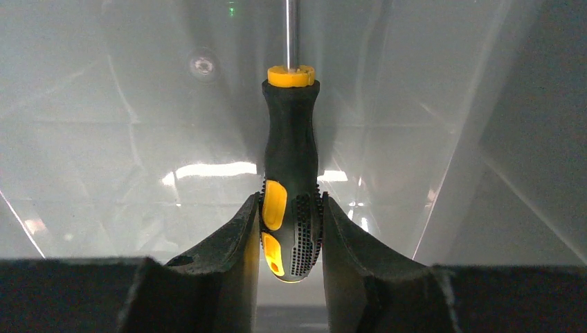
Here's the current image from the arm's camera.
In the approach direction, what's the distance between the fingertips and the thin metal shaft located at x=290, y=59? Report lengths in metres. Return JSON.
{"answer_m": 0.020}
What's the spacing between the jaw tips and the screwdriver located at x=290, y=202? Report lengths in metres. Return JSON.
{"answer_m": 0.027}
